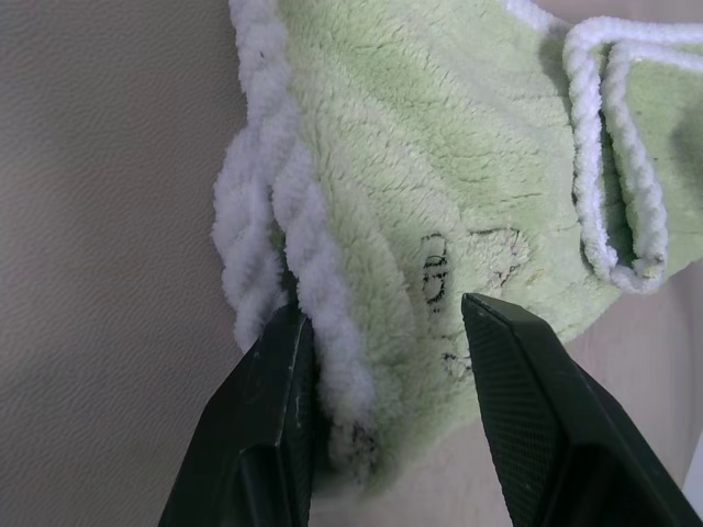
Estimate the camera's range to the small dark motif at x=436, y=270. Give it in centimetres.
10.5cm
Is the spot at x=513, y=143 farther from the camera than the spot at x=130, y=385, or is it the other way around?
the spot at x=513, y=143
Estimate the distance from the camera to the spot at x=586, y=237. Give it in centimetres.
15.5cm
